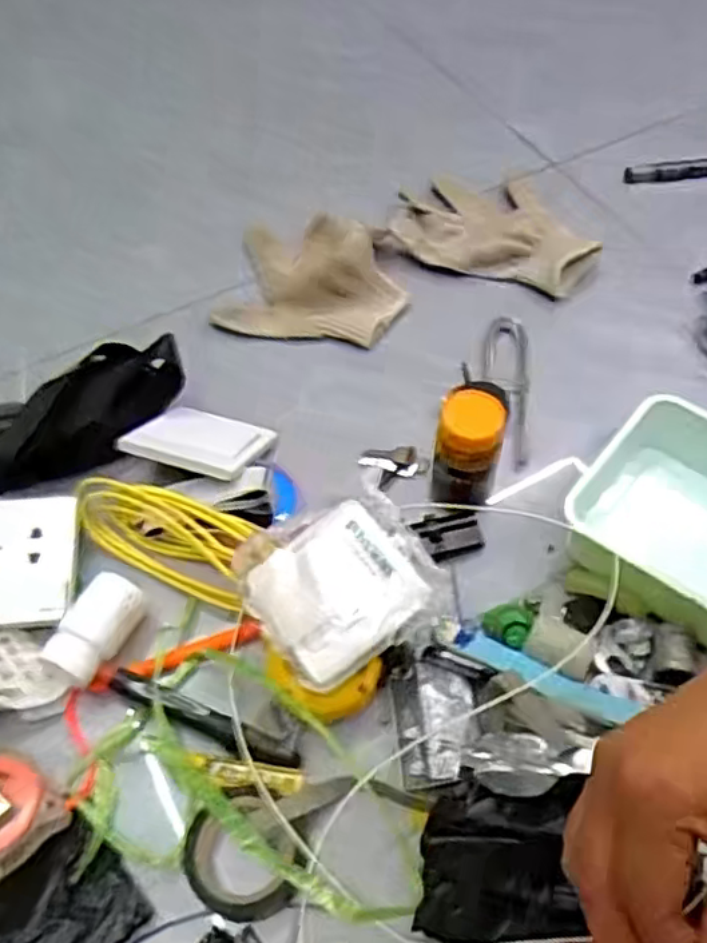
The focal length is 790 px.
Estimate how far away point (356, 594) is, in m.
0.46
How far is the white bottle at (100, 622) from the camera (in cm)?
49.5
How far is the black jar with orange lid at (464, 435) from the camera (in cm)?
54.0
